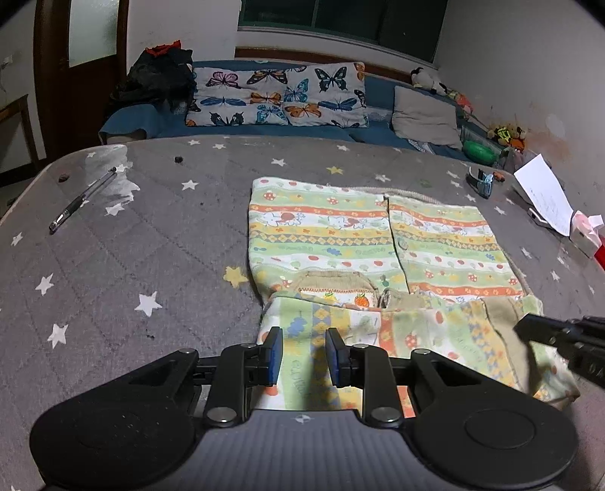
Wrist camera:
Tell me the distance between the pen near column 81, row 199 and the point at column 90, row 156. 17.9 cm
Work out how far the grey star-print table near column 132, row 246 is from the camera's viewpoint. 24.0 cm
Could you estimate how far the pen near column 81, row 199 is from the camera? 27.3 cm
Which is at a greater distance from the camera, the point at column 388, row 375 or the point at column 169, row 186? the point at column 169, row 186
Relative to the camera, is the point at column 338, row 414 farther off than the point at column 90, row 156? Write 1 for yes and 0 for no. 0
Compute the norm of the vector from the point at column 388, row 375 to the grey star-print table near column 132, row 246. 25.8 cm
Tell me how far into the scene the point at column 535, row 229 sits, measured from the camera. 42.3 cm
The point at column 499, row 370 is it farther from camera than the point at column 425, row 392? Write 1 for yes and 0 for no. 1
